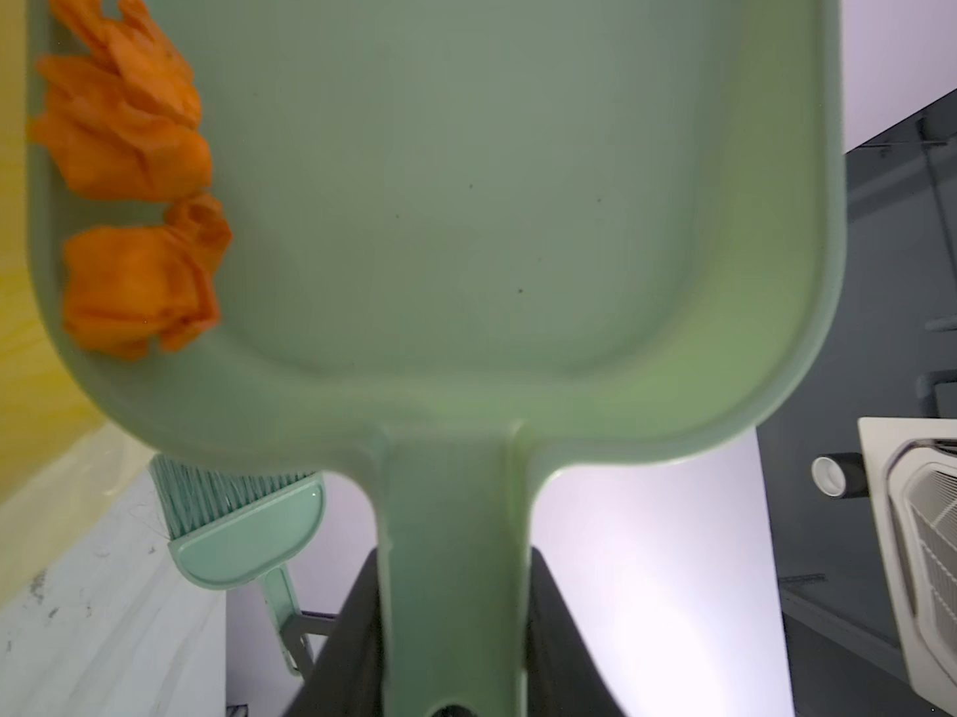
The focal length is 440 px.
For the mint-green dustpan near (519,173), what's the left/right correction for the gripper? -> right: 0.6 in
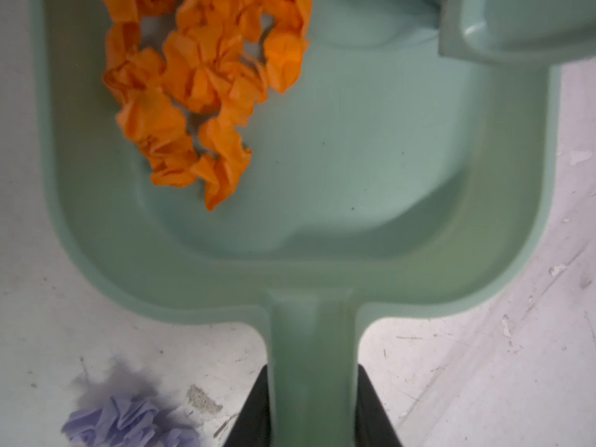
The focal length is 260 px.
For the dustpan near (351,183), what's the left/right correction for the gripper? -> right: 0.6 in
